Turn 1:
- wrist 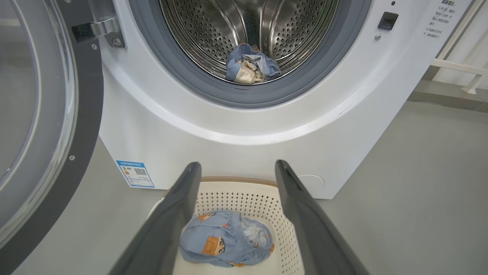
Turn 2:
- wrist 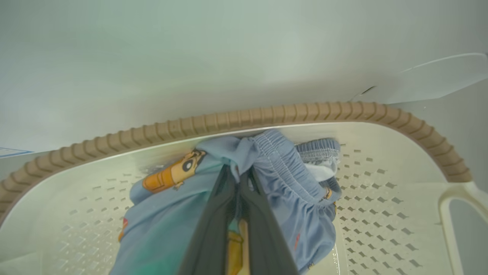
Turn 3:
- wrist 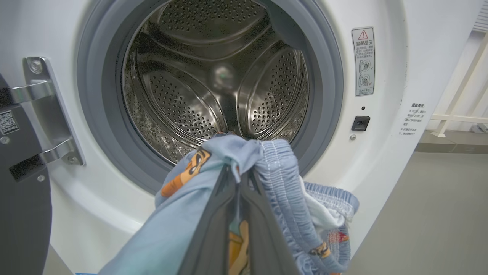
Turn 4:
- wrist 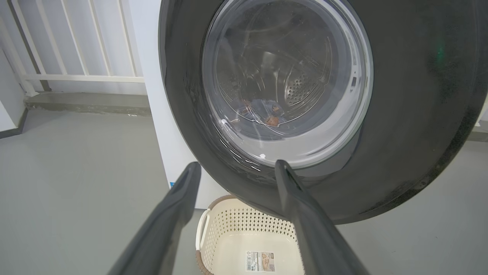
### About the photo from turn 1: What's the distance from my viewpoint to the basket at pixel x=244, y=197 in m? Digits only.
0.447

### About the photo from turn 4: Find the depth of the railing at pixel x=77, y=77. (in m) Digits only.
1.092

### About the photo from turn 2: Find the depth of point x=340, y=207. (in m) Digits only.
0.191

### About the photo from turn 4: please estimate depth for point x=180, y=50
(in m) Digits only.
0.364

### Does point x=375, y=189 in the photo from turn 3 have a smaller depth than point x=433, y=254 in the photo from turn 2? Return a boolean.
False

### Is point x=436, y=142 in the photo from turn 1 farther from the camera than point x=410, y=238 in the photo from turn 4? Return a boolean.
True

